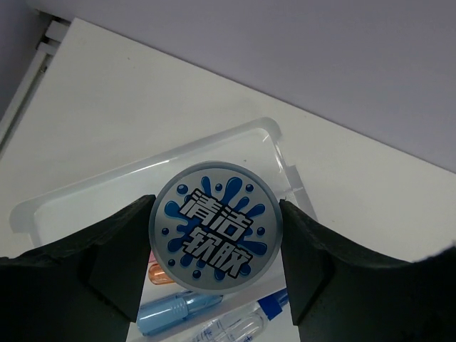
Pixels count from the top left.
- In which lateral direction, left or right, does the blue cap seen at 273,303 sit relative to the gripper?
- Right
- What's the distance to the blue cap seen at 273,303 from the camera position? Use centimetres.
- Approx. 26.5 centimeters
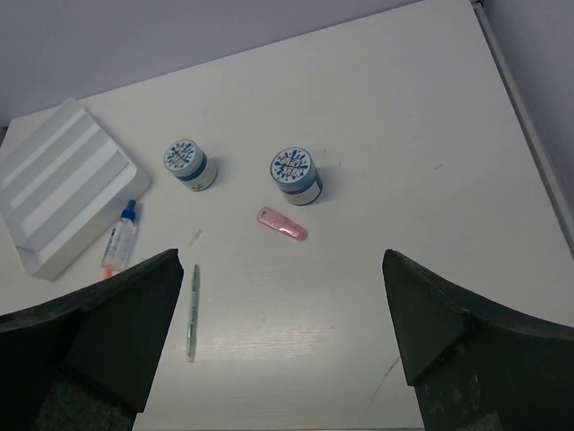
- In which lateral direction, left or right, does the thin green-tipped pen sit relative to the gripper?
- Left
- What's the distance to the thin green-tipped pen from the camera position? Use centimetres.
- Approx. 52.8 centimeters
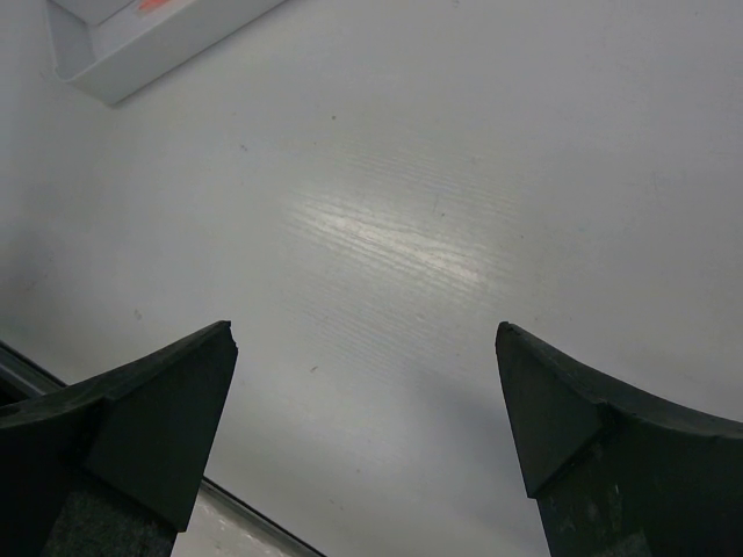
- In which lateral direction, left or right, does the white tray seen at 109,58 sit relative to the gripper?
- Left
- What's the distance to the white tray seen at 109,58 from the camera position? Use centimetres.
- Approx. 34.9 centimeters
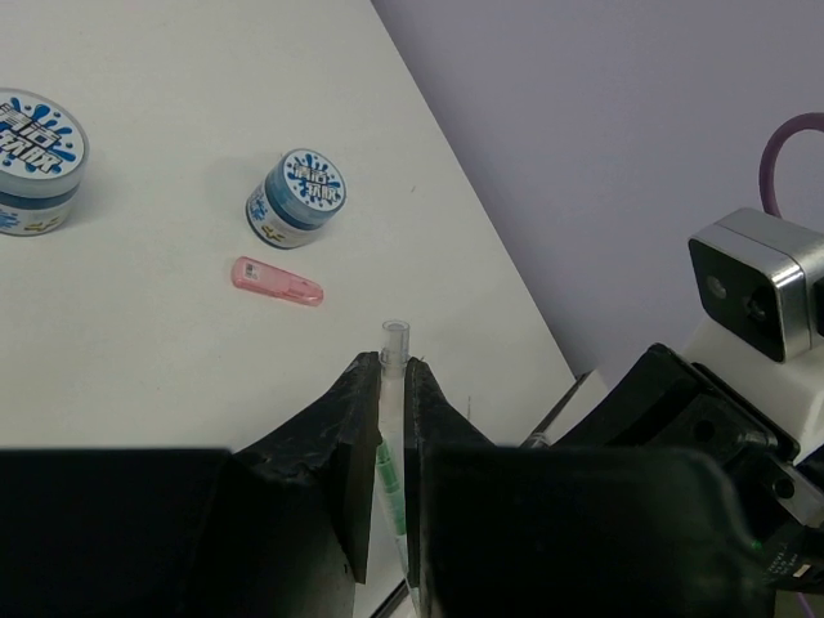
- In which lateral direction, left or right, does the pink cap sit relative to the gripper?
- Left
- What's the distance to the pink cap from the camera position? Use centimetres.
- Approx. 42.5 centimeters
